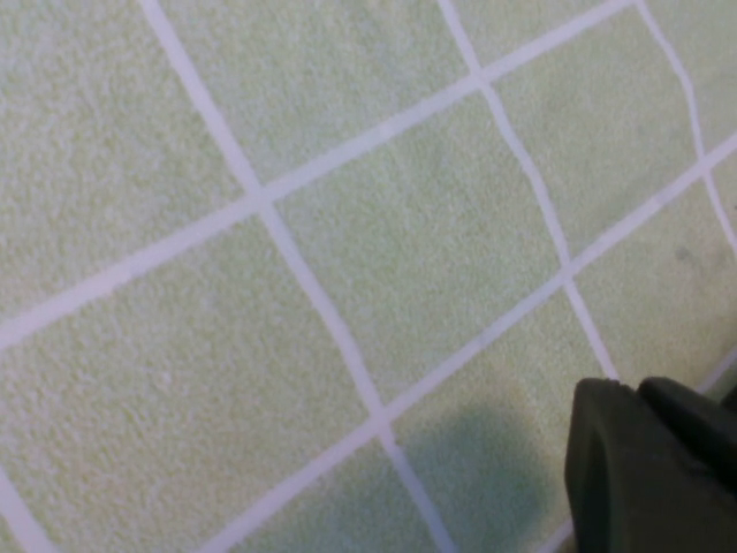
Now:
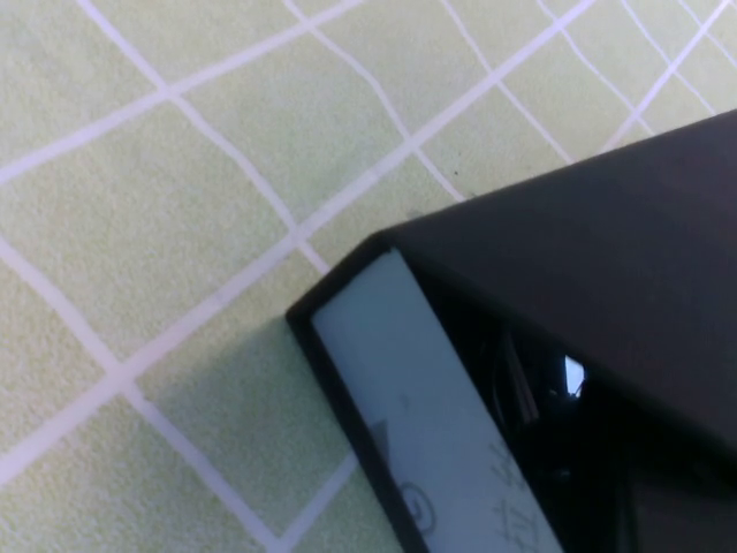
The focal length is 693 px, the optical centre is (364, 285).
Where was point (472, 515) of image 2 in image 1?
out of view
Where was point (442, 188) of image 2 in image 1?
[719, 225]
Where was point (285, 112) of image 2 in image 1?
[590, 115]
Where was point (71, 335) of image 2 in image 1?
[346, 372]
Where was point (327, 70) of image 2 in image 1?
[644, 61]
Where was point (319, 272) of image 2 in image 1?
[577, 319]
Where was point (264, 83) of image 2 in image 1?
[577, 73]
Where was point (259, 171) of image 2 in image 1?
[549, 191]
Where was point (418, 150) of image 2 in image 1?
[707, 174]
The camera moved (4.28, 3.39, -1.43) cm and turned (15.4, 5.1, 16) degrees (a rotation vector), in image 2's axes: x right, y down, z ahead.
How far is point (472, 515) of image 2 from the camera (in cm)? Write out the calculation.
Same point in image 1: out of view, so can't triangulate
Depth by eye ≈ 11.0 cm
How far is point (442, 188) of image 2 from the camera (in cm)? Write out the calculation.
Same point in image 1: (719, 225)
Lens distortion: small
With the camera's turn undone = (719, 225) rotated by (-15.4, -5.1, -16) degrees = (640, 325)
Parallax in x = 640 − 442 = 198 px
Pixels from centre = 640 − 364 = 276 px
Depth = (focal length × move right − pixels from centre × move ahead) / parallax = (693 × 4.28 − 276 × (-1.43)) / 198 = (2966.04 − (-394.68)) / 198 = 3360.72 / 198 = 17.0 cm
